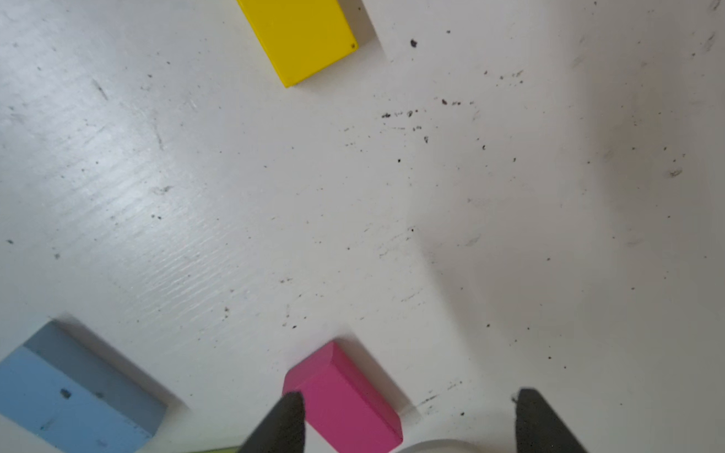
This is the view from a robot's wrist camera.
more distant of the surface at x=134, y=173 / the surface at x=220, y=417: the surface at x=220, y=417
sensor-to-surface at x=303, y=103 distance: 6.0 in
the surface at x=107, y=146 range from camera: 5.9 in
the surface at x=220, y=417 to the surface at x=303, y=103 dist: 5.8 in
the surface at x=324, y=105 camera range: 6.1 in
